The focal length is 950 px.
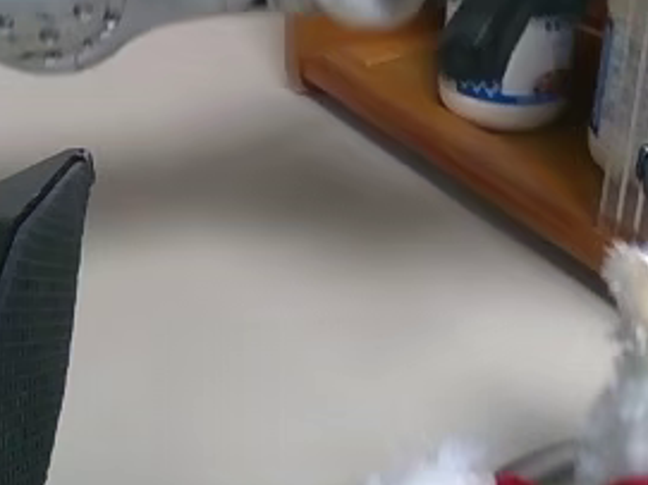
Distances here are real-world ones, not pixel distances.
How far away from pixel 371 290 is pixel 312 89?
0.159 metres

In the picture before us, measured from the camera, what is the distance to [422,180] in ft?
1.343

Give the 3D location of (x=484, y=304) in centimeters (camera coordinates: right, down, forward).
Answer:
(5.7, 2.1, 34.2)

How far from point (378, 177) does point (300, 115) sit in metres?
0.070

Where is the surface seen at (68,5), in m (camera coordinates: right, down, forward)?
(-0.067, -0.062, 0.240)

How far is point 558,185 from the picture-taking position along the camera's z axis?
0.351 meters

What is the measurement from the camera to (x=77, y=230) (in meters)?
0.105

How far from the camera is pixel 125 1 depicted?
24.5cm

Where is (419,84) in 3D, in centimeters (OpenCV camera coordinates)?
(4.4, -7.3, 42.9)

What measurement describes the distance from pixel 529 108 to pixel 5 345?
12.83 inches

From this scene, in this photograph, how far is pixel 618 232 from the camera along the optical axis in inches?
12.73

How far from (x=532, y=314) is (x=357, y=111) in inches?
5.57

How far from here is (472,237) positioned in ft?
1.231

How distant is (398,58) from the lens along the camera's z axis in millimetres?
460

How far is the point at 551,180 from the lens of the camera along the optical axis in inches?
13.89

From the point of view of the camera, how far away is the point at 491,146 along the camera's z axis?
0.376m
